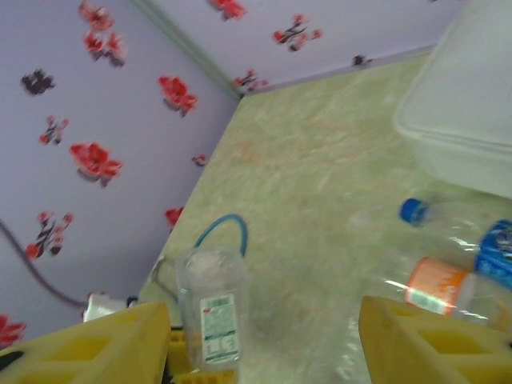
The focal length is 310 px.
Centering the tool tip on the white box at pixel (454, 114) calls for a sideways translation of 20 centimeters to the right.
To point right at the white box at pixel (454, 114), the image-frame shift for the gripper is up.
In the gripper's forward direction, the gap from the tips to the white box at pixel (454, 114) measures 26 centimeters.
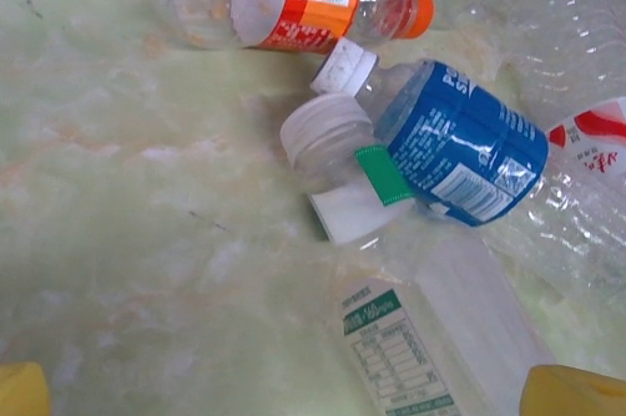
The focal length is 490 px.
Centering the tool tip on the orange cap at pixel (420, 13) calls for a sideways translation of 8 centimeters to the right.
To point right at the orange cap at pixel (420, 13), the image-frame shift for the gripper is up.
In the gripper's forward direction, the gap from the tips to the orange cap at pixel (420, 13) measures 23 centimeters.
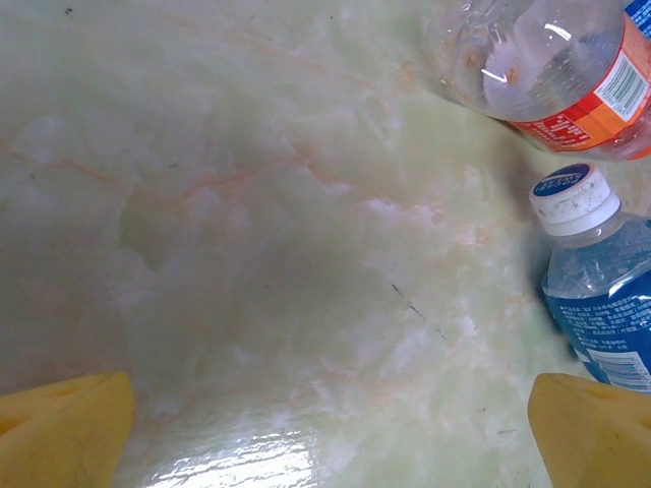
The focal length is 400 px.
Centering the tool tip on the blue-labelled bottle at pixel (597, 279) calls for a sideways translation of 12 centimeters to the right.
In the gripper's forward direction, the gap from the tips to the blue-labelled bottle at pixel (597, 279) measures 8 centimeters.
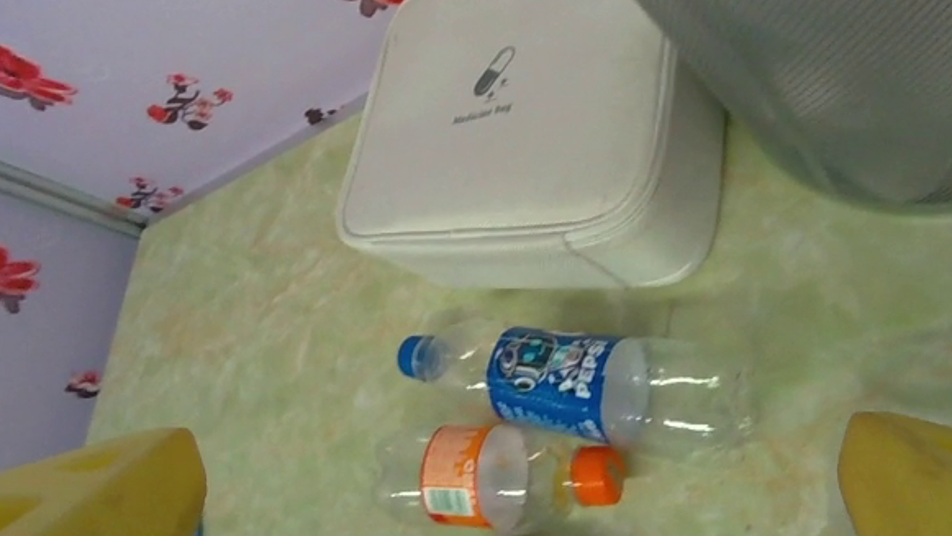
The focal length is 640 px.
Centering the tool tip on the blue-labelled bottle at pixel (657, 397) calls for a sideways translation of 7 centimeters to the right.
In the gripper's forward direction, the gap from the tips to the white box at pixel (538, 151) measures 28 centimeters.
